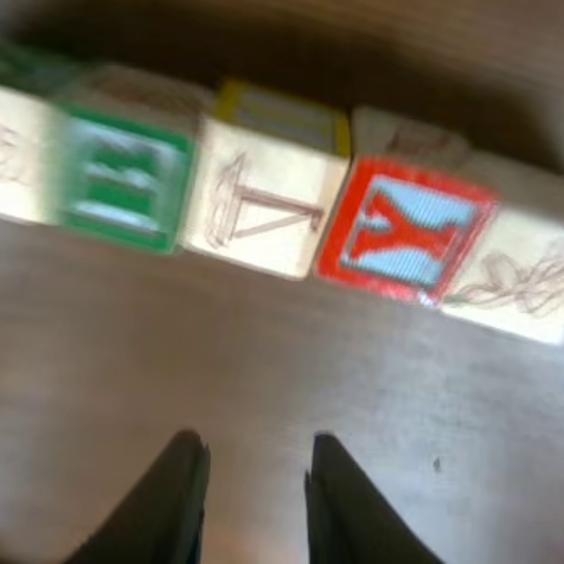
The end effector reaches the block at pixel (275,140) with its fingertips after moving 0.00 meters right, 0.05 meters up and 0.04 meters forward.
